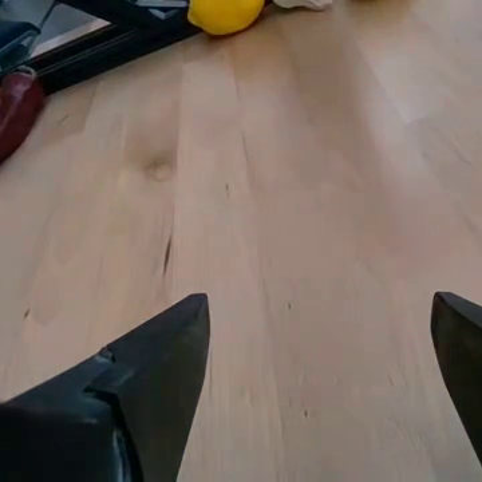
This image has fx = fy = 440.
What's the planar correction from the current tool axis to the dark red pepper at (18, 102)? left: 24.5 centimetres, up: 3.5 centimetres
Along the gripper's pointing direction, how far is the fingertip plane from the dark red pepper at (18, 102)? roughly 31.2 centimetres
